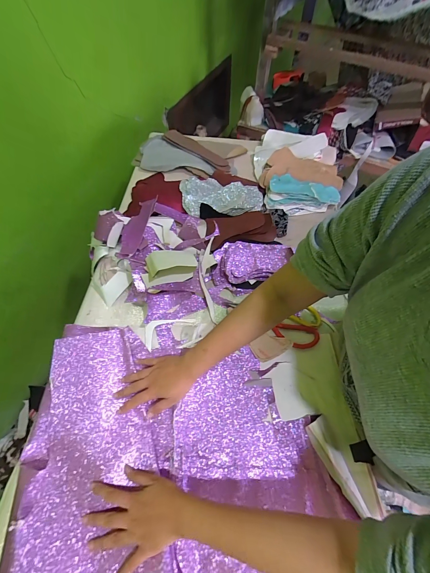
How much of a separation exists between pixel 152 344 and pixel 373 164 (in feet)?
3.725

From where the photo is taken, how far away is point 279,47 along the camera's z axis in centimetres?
100.0

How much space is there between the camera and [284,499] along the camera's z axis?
1.423ft

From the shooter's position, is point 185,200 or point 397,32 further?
point 397,32

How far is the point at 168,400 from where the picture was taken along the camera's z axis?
46.7 centimetres

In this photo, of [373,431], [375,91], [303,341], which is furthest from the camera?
[375,91]

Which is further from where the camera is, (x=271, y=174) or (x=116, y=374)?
(x=271, y=174)

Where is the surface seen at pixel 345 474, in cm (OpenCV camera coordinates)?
(21.3, 30.6, 42.9)

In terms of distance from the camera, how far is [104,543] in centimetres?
38.3

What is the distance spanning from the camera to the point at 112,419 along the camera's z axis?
478 millimetres

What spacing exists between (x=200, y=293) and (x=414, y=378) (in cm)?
43.2

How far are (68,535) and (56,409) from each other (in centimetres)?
18.4

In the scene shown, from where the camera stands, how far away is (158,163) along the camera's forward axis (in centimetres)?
80.2

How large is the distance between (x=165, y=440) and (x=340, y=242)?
1.415 ft

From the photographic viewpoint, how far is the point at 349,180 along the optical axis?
1.128 metres

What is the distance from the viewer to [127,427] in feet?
1.553

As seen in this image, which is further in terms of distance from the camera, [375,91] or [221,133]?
[221,133]

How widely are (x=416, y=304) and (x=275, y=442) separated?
0.364 meters

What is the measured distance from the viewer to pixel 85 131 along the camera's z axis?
0.970 meters

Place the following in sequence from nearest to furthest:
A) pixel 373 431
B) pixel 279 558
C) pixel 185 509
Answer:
pixel 373 431
pixel 279 558
pixel 185 509

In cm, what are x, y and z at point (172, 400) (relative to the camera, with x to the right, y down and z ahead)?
(-7.6, 20.1, 46.7)

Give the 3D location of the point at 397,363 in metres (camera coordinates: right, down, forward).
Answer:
(0.171, 0.073, 0.248)

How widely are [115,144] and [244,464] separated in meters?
1.174
